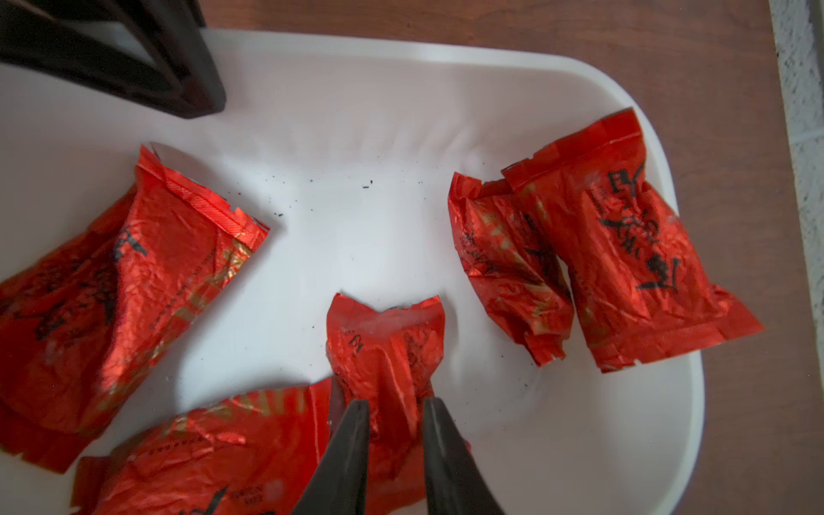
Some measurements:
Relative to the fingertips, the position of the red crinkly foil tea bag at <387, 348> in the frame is higher.
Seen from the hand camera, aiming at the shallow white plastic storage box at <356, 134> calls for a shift up.
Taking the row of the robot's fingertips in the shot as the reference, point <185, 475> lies below it.
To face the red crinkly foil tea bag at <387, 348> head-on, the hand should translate 0.5 cm to the left and 1.6 cm up.
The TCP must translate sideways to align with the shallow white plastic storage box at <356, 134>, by 2.0 cm to the left.
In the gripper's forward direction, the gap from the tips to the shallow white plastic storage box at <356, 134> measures 7.1 cm.
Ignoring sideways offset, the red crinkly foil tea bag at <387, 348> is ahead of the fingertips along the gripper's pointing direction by 1.3 cm.
